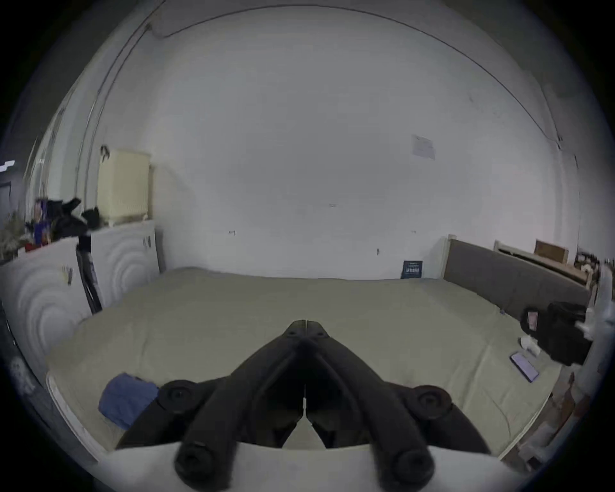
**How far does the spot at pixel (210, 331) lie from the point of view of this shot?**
Approx. 535 millimeters.

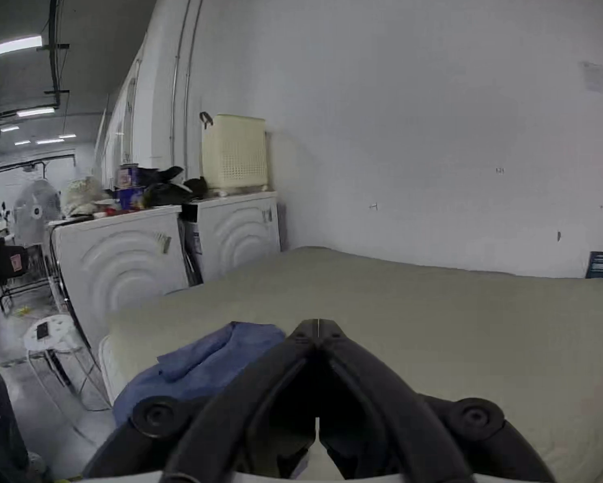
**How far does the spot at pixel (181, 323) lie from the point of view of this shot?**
Approx. 647 millimeters.

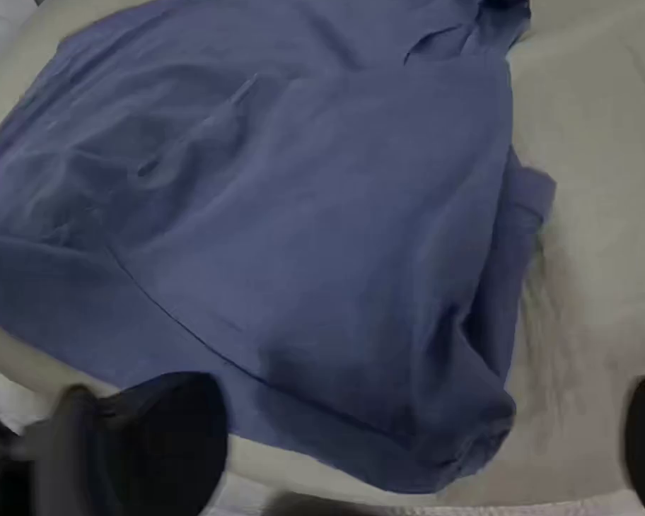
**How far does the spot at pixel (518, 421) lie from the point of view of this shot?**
Approx. 129 millimeters.

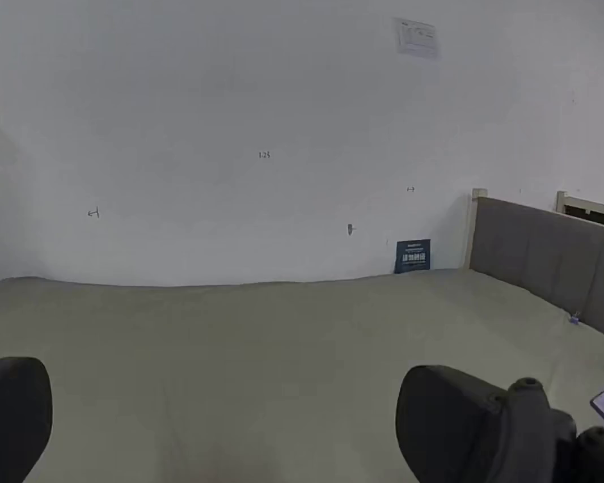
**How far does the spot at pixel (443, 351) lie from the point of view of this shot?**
Approx. 748 millimeters.

